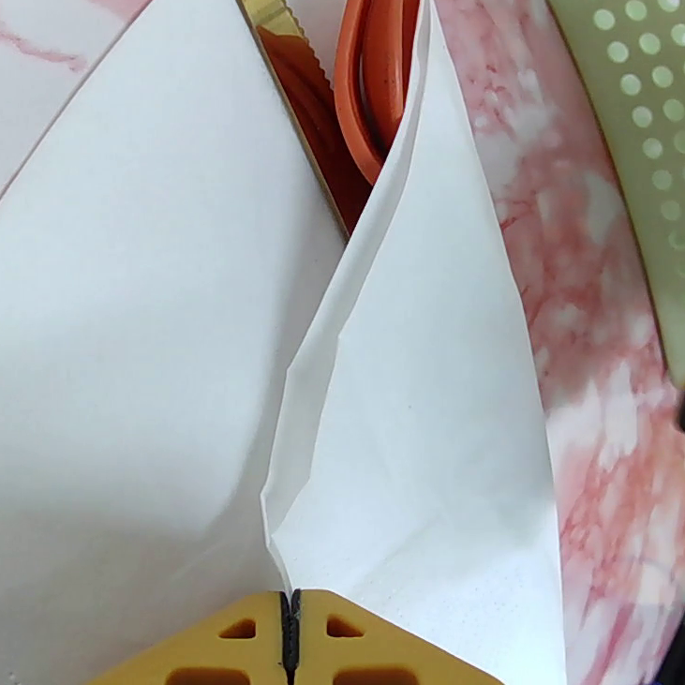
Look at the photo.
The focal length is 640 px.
Tell me the along-axis distance from the gripper's tips to the gold serrated knife. Report lengths in centimetres. 6.1
For alignment with the gold serrated knife, what lateral step should the arm take? Report lengths in centimetres. 0.6 right
